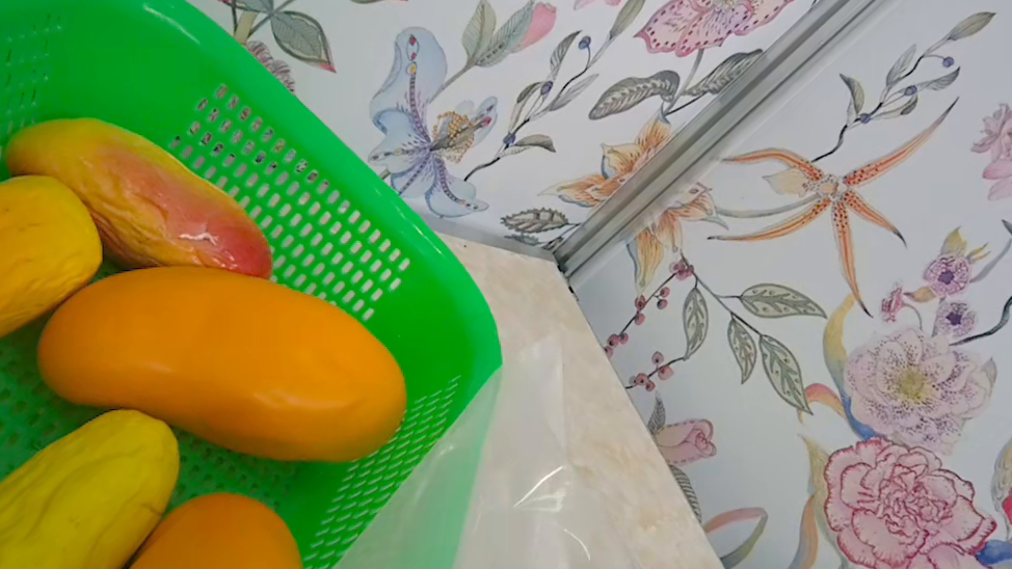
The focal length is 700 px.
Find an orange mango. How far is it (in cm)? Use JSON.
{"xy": [165, 218], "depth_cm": 32.3}
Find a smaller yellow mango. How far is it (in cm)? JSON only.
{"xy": [33, 550], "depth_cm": 20.7}
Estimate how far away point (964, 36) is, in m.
0.666
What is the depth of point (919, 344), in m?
0.678
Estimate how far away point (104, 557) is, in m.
0.228
